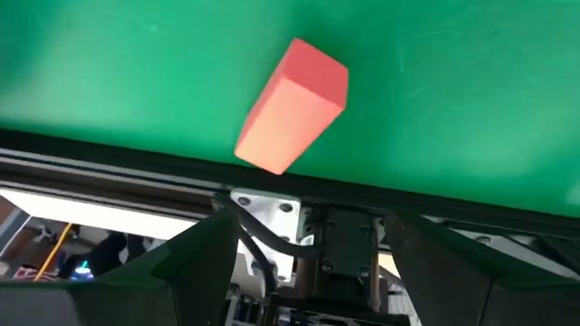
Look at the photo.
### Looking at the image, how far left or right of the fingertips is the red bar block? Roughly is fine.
Left by 6 mm

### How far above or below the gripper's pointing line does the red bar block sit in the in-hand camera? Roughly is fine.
Up by 37 mm

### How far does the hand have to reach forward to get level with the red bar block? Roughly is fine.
Approximately 36 mm

